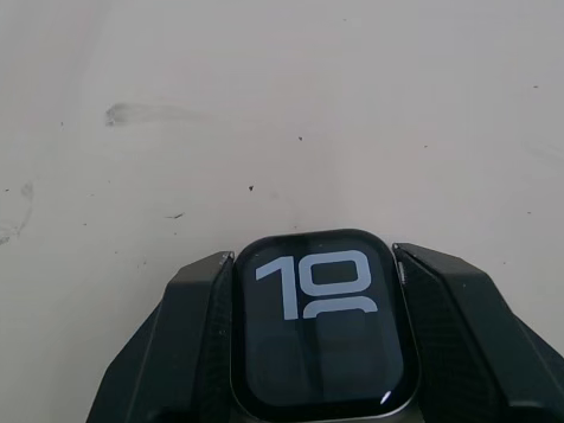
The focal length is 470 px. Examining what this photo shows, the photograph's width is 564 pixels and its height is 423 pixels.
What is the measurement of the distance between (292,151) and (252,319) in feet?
0.162

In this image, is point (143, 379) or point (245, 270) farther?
point (245, 270)

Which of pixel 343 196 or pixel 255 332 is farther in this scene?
pixel 343 196

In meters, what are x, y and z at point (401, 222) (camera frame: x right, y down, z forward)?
(0.027, 0.003, 0.109)

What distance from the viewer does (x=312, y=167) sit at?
11.8 centimetres

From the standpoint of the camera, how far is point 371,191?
113 millimetres

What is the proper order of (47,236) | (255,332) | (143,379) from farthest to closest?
(47,236)
(255,332)
(143,379)

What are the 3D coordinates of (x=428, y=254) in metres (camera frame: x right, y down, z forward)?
(0.028, 0.008, 0.091)

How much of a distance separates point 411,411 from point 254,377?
30 mm

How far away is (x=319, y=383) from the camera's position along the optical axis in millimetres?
80

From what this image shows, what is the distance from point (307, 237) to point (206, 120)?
5.1 cm

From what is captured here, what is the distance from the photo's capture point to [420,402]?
0.084m

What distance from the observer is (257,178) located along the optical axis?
0.117 meters

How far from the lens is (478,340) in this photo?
0.065 meters

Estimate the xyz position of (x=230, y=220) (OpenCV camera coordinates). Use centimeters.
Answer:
(-1.2, 0.2, 11.1)

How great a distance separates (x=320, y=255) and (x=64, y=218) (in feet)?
0.212

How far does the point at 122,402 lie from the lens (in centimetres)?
6.0

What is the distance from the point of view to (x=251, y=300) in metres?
0.090

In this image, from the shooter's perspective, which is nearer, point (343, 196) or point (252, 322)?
point (252, 322)

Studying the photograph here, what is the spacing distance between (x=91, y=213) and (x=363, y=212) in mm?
66

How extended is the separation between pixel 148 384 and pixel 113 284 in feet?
0.156

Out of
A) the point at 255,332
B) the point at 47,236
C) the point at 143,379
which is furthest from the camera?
the point at 47,236

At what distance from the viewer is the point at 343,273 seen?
9.1cm
